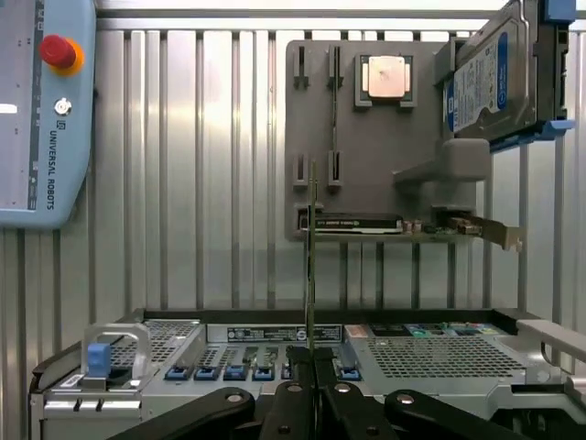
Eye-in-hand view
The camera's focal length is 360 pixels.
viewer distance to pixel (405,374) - 26 centimeters.
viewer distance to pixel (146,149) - 39 centimeters.
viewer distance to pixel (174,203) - 39 centimeters.
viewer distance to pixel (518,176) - 40 centimeters.
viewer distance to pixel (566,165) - 40 centimeters.
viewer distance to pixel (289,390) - 11 centimeters.
